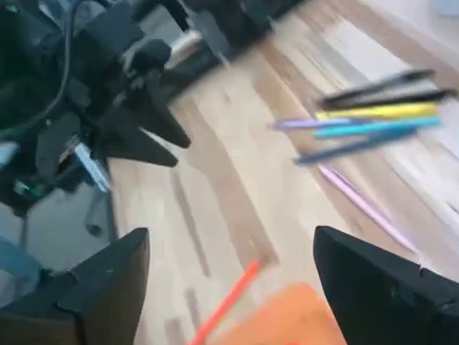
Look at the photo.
Query: distance from fingertips to the blue pen near <339, 131>?
A: 15.0 inches B: 8.1 inches C: 4.4 inches
Result: A
